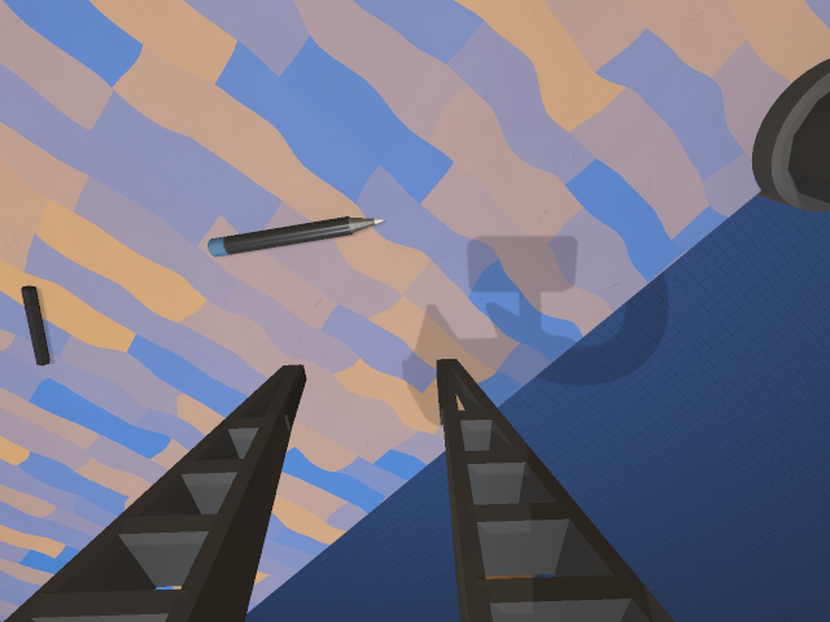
Need the left-right offset of the driver bit located at <35, 324> wrt the fingertips. Answer: left 10.8 inches
Are my fingertips within 20 inches of the marker located at <288, 235>? Answer: yes
How far off is the spot at pixel <64, 360> from the hand's fingertips? Answer: 14.3 inches
Would lining up on the spot at pixel <340, 341> mean heading right? Answer: no
How far forward of the tool tip is the driver bit located at <35, 324>, along the tool axis? Answer: 7.2 inches
Is the spot at pixel <110, 324> within a radius of 5.5 inches around the gripper fingertips? Answer: no
Tell me the along-axis distance from the gripper's tips to the spot at pixel <340, 341>. Answer: 7.4 inches
